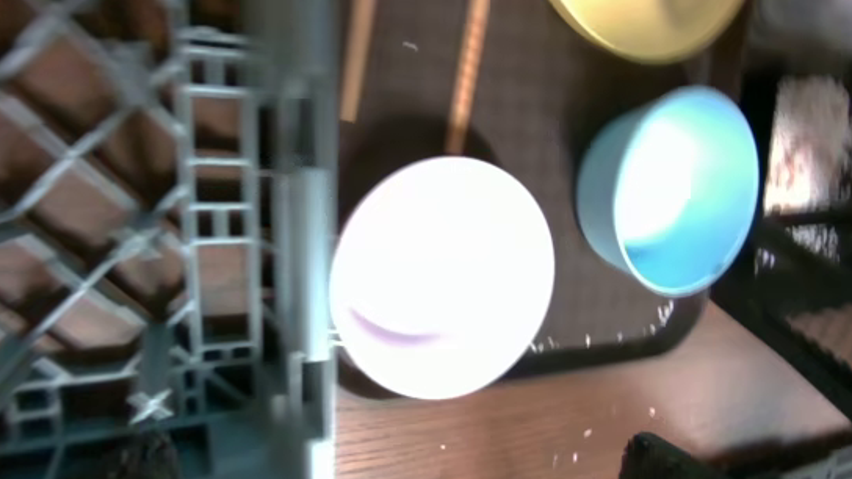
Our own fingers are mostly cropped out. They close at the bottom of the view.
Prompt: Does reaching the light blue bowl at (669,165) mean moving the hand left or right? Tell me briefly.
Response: Pretty sure it's right.

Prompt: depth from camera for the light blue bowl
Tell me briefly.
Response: Roughly 34.4 centimetres from the viewpoint.

